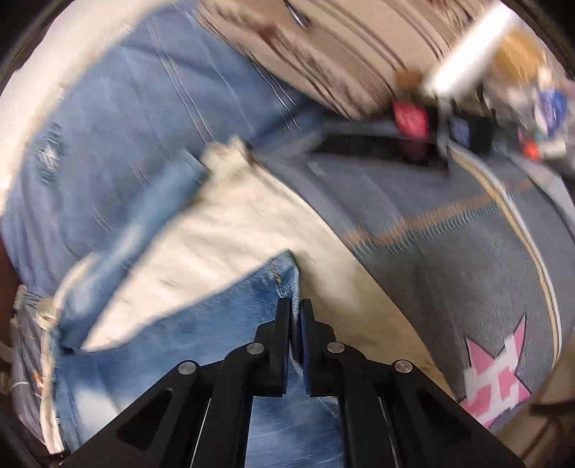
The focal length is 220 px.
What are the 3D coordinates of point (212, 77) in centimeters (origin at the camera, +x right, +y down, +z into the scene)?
(-12.9, -27.3, 26.8)

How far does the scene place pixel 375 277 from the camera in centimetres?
12.7

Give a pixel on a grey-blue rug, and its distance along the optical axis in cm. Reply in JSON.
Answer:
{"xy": [449, 234], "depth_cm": 12.6}

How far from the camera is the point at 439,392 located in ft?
0.148

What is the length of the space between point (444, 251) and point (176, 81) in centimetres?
42.6

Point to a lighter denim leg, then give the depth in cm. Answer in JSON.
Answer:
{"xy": [126, 119], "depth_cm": 26.9}

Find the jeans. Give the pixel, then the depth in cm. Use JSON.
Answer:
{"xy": [284, 274], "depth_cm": 14.5}

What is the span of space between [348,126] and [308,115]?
0.293 feet

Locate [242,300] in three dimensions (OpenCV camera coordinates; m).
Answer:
(-0.034, 0.038, 0.149)

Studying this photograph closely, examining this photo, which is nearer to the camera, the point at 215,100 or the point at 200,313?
the point at 200,313

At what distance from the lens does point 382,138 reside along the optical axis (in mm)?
219

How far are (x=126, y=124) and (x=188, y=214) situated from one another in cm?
25.3

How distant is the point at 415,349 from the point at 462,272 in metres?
0.056

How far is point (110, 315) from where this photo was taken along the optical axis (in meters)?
0.209

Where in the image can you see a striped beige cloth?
(323, 47)

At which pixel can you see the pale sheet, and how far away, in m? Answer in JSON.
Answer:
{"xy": [216, 234], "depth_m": 0.202}

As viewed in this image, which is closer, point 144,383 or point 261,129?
point 144,383

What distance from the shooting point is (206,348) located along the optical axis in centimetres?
13.4

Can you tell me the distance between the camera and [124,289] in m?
0.226

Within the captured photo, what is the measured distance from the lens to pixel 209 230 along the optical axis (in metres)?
0.211

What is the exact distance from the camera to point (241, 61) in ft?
0.869

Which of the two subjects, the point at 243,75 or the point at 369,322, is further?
the point at 243,75
